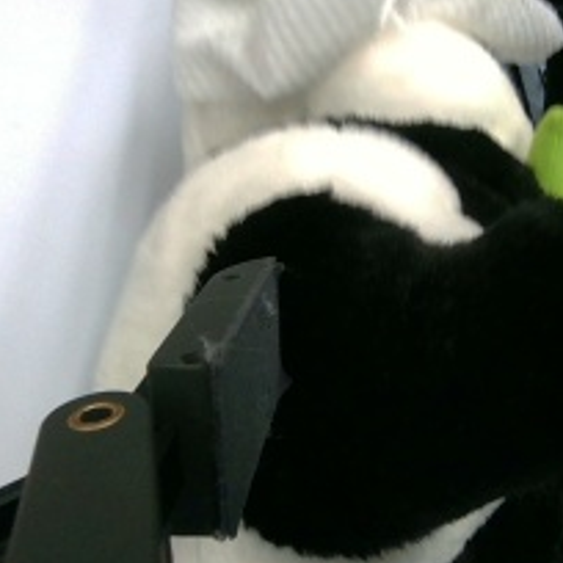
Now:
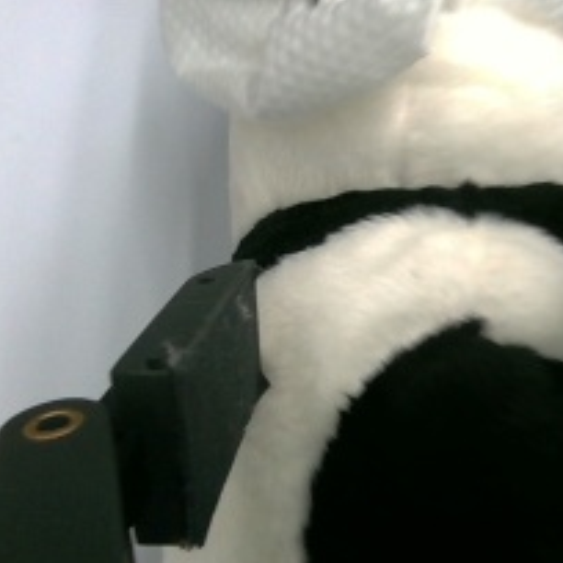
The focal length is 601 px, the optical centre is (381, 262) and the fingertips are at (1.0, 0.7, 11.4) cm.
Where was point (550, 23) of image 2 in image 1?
[482, 40]
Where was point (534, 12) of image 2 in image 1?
[472, 31]
